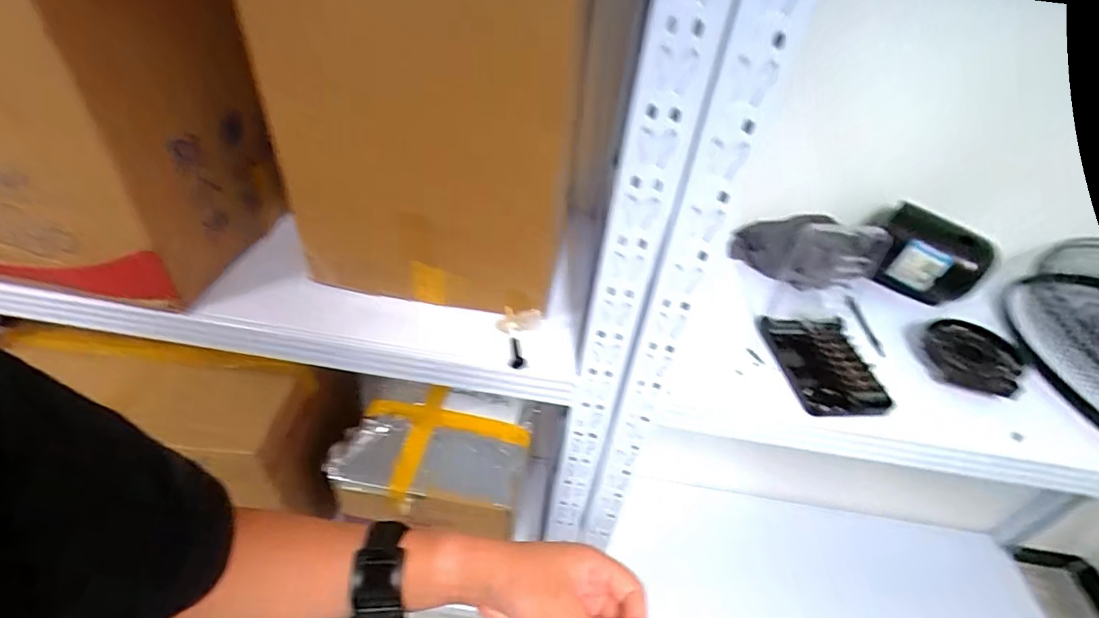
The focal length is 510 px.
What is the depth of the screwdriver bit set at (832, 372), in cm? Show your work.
Edge pixels: (756, 319), (892, 407)
Physical size ≈ 20.8 cm
Apparent size = √((892 − 756)² + (407 − 319)²) = 162 px
Depth = focal length × physical size / apparent size = 510 × 20.8 / 162 = 65.5 cm
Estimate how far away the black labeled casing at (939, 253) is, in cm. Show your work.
Edge pixels: (869, 219), (987, 273)
Physical size ≈ 20.4 cm
Apparent size = √((987 − 869)² + (273 − 219)²) = 130 px
Depth = focal length × physical size / apparent size = 510 × 20.4 / 130 = 80.0 cm
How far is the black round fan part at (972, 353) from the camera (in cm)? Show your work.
Edge pixels: (920, 339), (1023, 371)
Physical size ≈ 14.8 cm
Apparent size = √((1023 − 920)² + (371 − 339)²) = 108 px
Depth = focal length × physical size / apparent size = 510 × 14.8 / 108 = 69.9 cm
